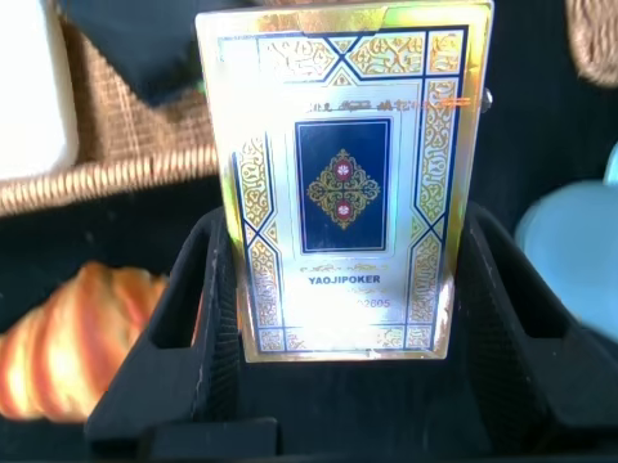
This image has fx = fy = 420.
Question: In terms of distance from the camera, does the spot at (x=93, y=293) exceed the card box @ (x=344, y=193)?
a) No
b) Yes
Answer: b

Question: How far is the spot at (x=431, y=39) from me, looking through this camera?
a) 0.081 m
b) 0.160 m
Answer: a

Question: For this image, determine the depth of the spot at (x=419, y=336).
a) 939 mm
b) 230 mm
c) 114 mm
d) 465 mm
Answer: c

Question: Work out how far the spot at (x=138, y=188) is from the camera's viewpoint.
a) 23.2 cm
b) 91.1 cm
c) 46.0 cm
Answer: a

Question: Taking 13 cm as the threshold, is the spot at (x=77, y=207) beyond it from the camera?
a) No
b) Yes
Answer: b

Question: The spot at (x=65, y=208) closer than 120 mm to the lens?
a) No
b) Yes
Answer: a

